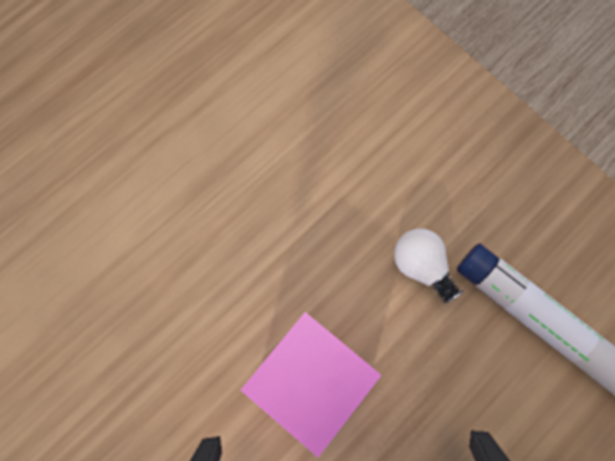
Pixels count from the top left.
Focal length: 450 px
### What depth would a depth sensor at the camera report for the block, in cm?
18.0 centimeters

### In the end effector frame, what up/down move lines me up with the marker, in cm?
up: 0.7 centimeters

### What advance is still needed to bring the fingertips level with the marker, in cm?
5.7 centimeters

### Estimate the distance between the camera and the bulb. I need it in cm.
20.8 centimeters

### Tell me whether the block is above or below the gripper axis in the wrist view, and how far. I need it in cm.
up: 0.3 centimeters

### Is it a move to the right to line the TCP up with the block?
no

